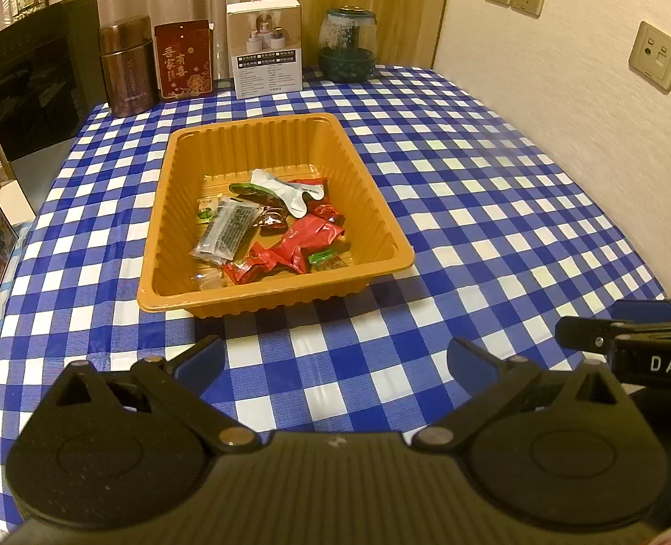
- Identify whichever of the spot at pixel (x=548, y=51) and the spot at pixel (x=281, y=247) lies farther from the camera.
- That would be the spot at pixel (x=548, y=51).
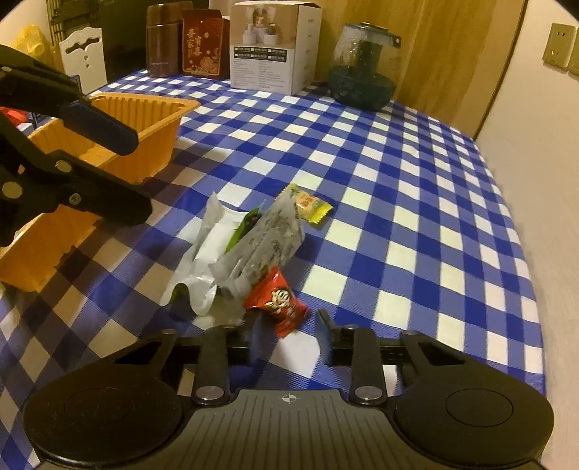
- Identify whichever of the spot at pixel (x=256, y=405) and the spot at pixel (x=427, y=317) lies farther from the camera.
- That would be the spot at pixel (x=427, y=317).
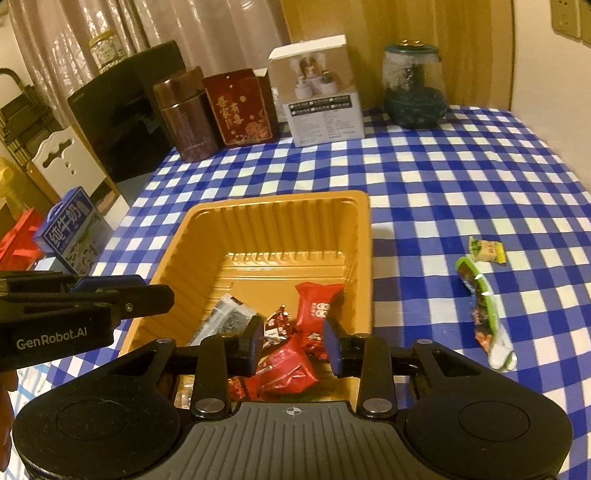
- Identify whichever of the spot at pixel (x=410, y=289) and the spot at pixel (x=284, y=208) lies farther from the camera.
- That would be the spot at pixel (x=284, y=208).
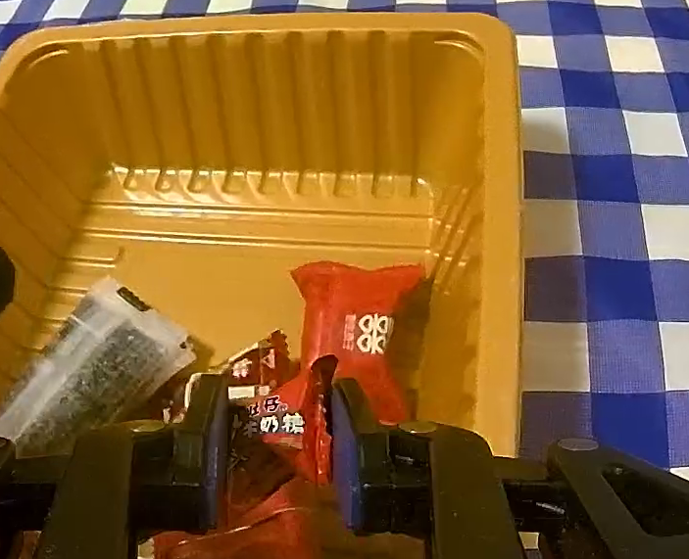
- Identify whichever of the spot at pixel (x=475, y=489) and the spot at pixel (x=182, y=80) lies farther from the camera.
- That would be the spot at pixel (x=182, y=80).
